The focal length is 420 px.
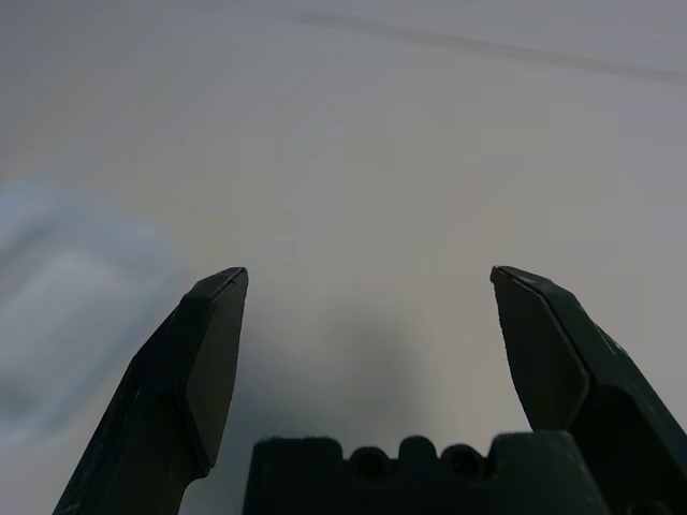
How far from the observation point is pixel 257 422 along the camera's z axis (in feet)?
0.684

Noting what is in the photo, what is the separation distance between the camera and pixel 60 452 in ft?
0.669

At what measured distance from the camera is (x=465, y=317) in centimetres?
23.8

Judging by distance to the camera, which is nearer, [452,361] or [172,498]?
[172,498]

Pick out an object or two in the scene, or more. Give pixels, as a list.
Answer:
- box (64,322)

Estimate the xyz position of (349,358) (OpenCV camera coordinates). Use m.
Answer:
(0.007, 0.054, 0.226)

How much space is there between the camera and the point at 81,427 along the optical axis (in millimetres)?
211

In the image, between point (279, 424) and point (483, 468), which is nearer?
point (483, 468)

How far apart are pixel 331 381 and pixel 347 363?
1.3 centimetres

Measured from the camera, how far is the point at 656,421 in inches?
2.72

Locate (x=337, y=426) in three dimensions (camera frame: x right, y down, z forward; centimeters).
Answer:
(0.1, 8.2, 20.4)

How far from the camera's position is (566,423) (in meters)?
0.084

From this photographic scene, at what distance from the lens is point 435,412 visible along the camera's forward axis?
0.674 ft

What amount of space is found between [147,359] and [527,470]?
0.229 feet

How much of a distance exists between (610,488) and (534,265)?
0.199 m

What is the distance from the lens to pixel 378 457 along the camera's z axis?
63mm

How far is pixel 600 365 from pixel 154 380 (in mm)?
85

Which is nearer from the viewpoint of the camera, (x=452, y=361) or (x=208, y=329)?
(x=208, y=329)
